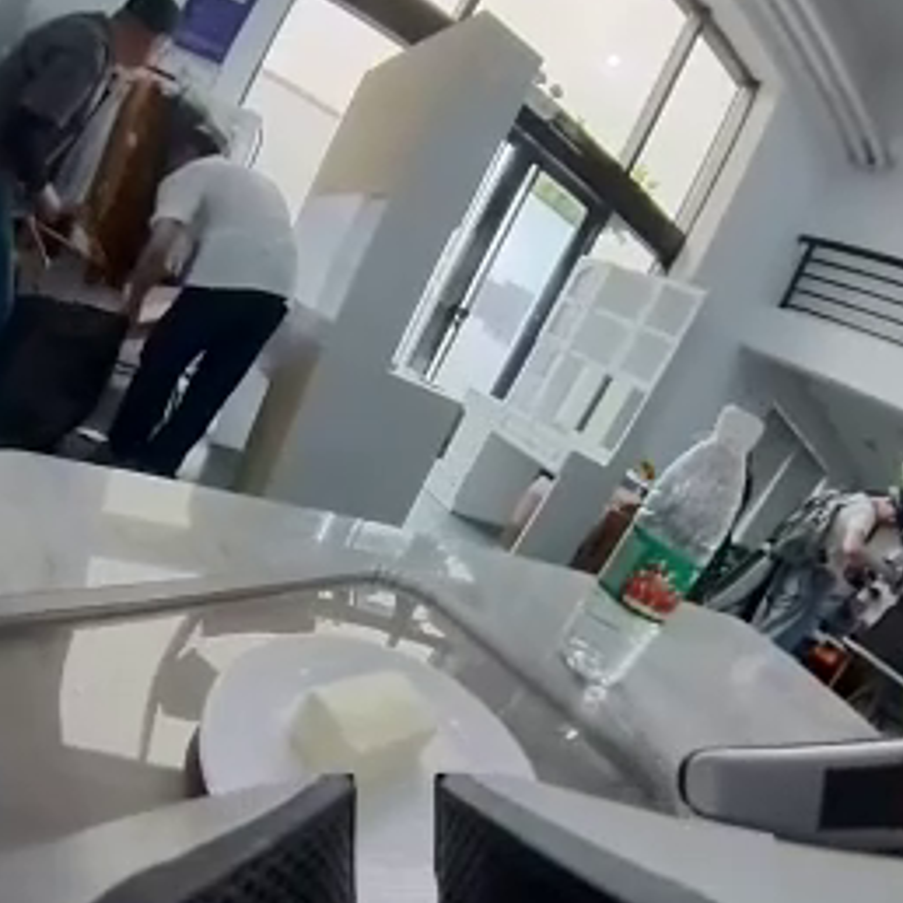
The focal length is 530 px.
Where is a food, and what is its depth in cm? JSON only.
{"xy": [362, 729], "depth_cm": 19.8}
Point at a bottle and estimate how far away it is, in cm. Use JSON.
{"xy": [687, 509], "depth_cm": 34.9}
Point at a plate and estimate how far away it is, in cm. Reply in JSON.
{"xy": [246, 747], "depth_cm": 19.0}
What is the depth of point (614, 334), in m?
2.905
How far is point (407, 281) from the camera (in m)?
1.549
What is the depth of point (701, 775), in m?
0.161
